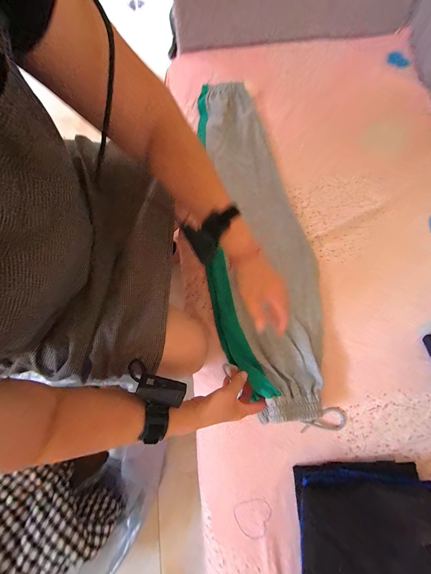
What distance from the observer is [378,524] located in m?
0.395

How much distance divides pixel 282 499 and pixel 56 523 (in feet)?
1.689

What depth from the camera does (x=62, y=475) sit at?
0.585 metres

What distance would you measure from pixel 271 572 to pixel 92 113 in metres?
0.797

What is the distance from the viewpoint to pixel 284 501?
0.443 metres

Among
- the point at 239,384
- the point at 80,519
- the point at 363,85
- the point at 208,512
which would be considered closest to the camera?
the point at 239,384

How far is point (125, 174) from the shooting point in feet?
1.205

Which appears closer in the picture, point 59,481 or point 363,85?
point 59,481

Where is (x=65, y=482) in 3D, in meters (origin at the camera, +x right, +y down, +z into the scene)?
(-0.381, 0.499, 0.574)

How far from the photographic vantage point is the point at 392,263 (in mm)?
565

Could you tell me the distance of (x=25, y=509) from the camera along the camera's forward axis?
52.7 centimetres

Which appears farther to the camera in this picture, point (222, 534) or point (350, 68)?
point (350, 68)

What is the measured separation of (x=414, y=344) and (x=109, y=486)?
918 millimetres

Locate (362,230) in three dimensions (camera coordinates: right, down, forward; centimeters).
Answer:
(37.9, -14.7, 58.2)

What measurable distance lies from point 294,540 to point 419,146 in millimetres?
991

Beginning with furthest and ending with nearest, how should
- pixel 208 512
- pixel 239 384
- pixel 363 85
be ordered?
1. pixel 363 85
2. pixel 208 512
3. pixel 239 384

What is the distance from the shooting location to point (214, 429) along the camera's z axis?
490 mm

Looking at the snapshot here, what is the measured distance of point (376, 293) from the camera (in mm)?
549

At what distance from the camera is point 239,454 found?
472 mm

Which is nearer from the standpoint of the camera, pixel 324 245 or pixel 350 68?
pixel 324 245

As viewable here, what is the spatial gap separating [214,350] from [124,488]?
22.88 inches

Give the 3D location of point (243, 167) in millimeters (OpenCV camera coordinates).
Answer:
(79, -332, 624)

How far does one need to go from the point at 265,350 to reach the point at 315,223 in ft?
1.169
